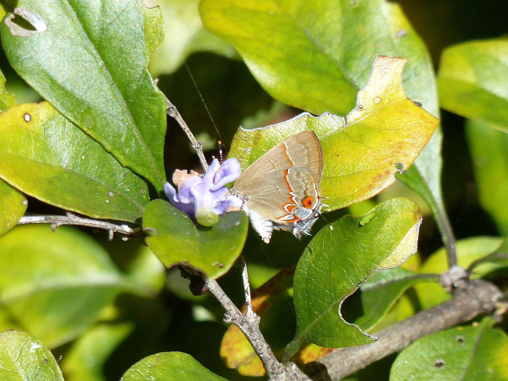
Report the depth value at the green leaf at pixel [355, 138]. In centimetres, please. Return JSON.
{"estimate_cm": 9.4}

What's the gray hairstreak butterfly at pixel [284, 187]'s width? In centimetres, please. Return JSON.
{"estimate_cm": 1.1}

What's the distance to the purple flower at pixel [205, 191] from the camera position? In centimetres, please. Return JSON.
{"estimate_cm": 8.5}

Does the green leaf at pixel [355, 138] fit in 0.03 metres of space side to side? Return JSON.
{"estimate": true}

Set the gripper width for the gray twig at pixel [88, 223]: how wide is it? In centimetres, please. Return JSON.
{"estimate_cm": 0.1}

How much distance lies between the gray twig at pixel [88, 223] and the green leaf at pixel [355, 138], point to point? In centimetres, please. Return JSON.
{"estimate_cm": 3.7}

